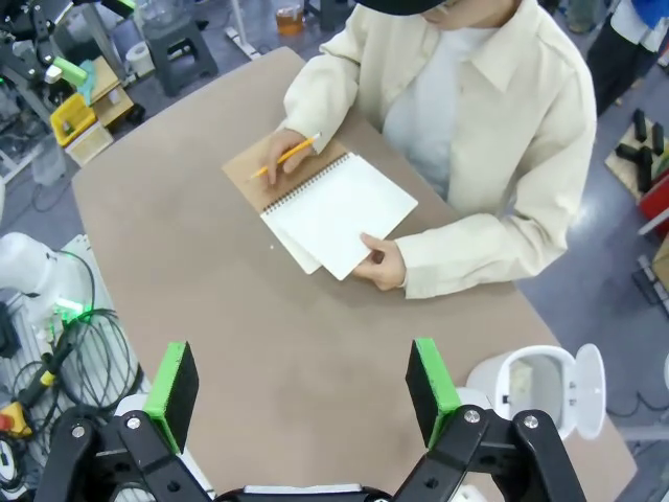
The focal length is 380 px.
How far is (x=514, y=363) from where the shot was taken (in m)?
0.516

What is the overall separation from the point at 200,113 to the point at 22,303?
0.682 m

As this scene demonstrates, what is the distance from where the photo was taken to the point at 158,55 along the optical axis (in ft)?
5.464

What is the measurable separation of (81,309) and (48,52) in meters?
0.632

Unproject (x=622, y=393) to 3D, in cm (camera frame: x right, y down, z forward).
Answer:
(131.7, 61.3, 130.6)

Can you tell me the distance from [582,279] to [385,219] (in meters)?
1.368

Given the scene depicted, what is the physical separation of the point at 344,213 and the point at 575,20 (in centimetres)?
282.2

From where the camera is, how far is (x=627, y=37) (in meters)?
1.012

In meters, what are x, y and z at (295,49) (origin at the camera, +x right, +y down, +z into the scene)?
(-0.230, -1.214, 1.960)

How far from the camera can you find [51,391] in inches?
25.59

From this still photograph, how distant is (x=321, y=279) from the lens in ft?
2.005

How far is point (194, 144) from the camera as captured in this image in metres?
0.714

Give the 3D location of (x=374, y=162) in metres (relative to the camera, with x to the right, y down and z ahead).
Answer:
(0.073, -0.180, 0.686)

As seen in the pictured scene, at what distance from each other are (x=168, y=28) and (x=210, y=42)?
52.6 cm

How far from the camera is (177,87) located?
1.897 meters

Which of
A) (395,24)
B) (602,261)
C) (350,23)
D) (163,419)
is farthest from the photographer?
(602,261)

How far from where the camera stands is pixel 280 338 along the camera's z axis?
580 millimetres

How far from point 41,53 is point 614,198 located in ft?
7.445

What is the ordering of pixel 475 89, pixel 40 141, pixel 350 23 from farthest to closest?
1. pixel 40 141
2. pixel 350 23
3. pixel 475 89

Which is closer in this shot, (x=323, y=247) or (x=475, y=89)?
(x=475, y=89)

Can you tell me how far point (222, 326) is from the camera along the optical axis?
0.588 metres

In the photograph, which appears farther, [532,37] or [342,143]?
[342,143]

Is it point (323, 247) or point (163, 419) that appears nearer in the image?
point (163, 419)
